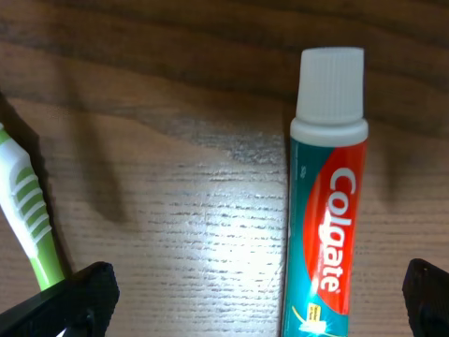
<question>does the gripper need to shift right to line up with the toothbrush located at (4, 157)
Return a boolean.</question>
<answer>False</answer>
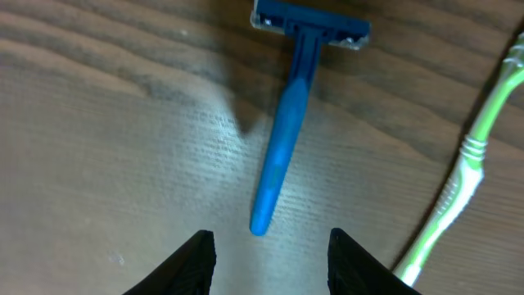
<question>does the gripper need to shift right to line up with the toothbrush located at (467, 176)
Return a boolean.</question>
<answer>True</answer>
